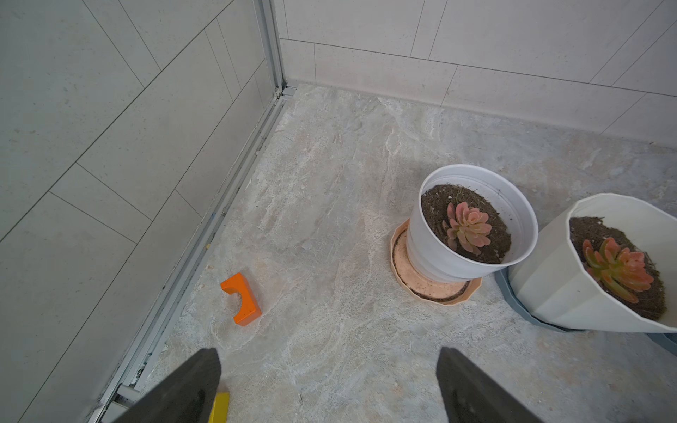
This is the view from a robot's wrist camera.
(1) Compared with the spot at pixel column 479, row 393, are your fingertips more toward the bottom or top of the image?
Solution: top
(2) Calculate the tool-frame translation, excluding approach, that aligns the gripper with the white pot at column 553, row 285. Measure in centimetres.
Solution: right by 25.4 centimetres, down by 9.1 centimetres
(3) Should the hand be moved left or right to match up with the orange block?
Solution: left
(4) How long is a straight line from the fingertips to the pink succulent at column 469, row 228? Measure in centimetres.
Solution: 25.6 centimetres
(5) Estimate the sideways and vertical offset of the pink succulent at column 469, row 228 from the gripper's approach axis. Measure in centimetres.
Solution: right by 16.8 centimetres, down by 4.6 centimetres
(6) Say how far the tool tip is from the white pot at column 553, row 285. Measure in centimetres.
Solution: 30.6 centimetres
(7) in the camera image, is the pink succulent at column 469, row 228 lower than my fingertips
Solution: no
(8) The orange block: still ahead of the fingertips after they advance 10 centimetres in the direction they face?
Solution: yes
